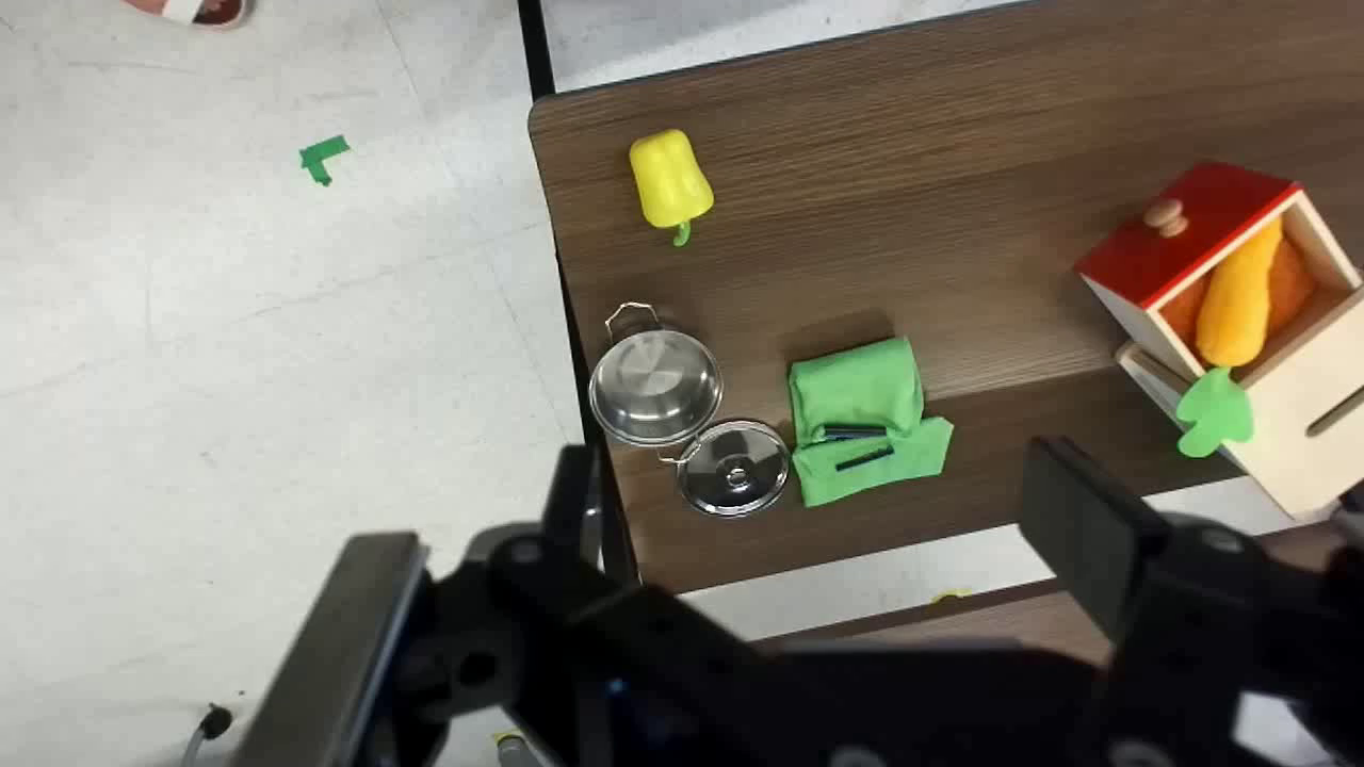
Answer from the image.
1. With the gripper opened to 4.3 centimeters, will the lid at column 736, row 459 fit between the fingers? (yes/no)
No
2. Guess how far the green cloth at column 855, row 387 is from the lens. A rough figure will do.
63 centimeters
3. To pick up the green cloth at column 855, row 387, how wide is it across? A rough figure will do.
11 centimeters
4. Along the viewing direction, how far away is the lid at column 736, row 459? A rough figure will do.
67 centimeters
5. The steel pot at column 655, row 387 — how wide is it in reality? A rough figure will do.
10 centimeters
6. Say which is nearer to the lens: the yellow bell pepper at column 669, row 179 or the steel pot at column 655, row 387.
The yellow bell pepper
